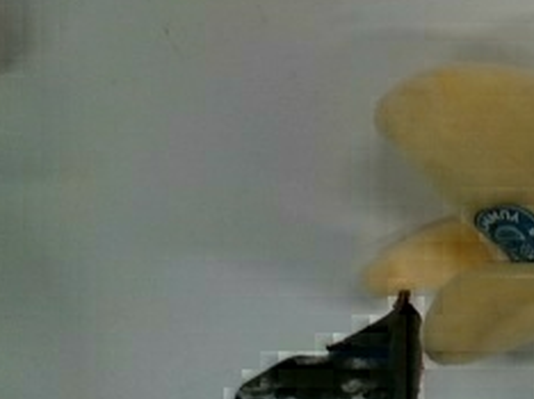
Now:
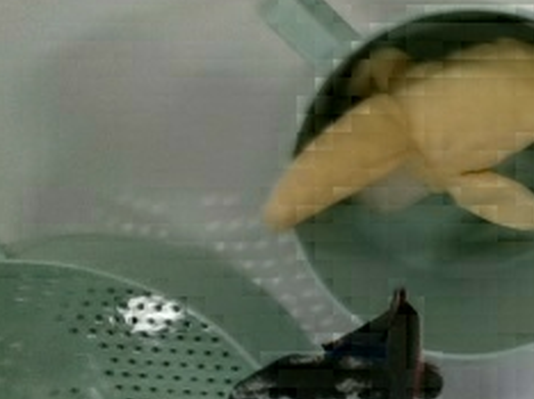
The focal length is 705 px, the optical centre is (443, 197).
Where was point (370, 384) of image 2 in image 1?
on the gripper
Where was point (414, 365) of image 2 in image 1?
on the gripper
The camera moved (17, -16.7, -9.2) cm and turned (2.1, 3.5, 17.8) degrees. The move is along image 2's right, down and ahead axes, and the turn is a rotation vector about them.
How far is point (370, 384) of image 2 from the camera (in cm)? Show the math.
In image 1: it moves with the camera, so can't triangulate
Estimated depth ~ 11.4 cm
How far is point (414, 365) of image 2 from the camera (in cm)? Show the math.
In image 1: it moves with the camera, so can't triangulate
Estimated depth ~ 14.7 cm
